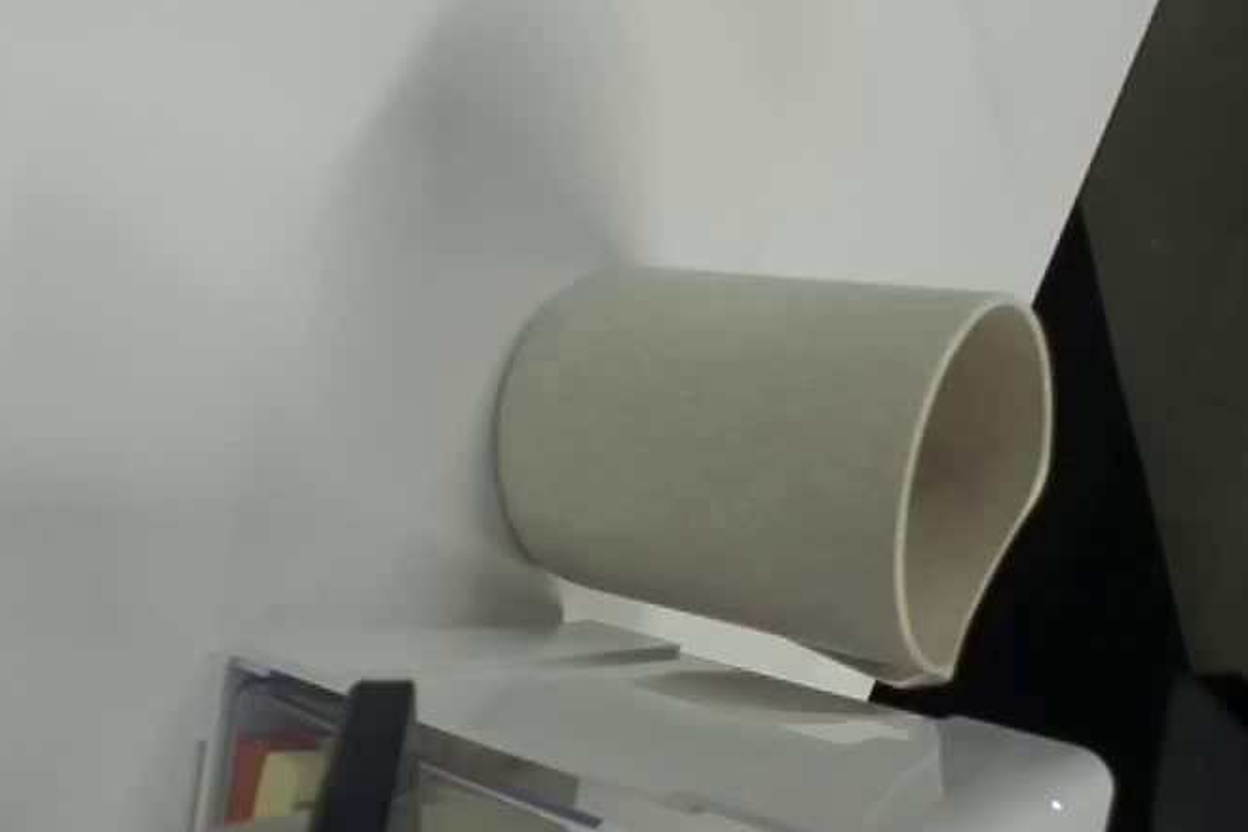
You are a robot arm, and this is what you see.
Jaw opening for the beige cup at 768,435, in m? 0.073
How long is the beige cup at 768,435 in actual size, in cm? 12.2
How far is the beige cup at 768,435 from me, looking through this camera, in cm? 27.1
